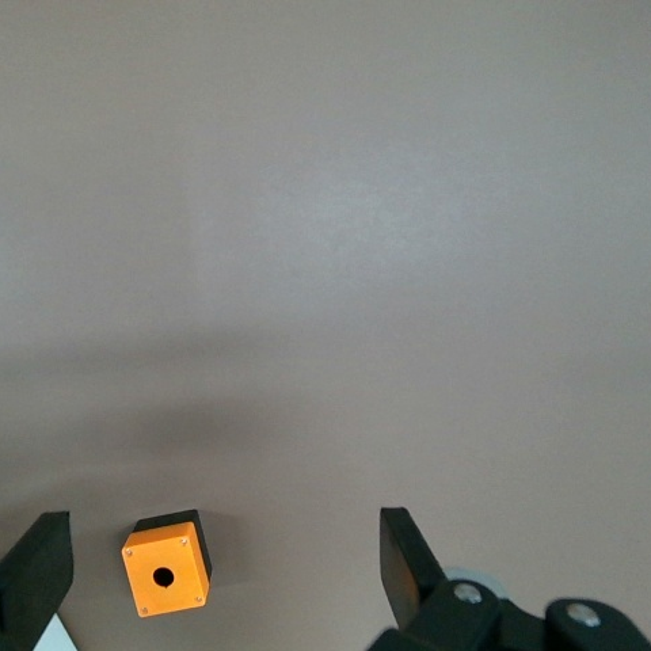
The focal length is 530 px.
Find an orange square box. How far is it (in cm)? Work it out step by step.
Position in the image: (167, 562)
Edges: (157, 516), (176, 612)
Apparent span = sqrt((176 - 157)^2 + (612 - 516)^2) = 98 px
Actual span: about 9.8 cm
Depth = focal length * actual span / apparent span = 530 * 9.8 / 98 = 53.0 cm
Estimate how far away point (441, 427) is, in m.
0.567
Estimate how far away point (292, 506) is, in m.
0.581
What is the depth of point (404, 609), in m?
0.127
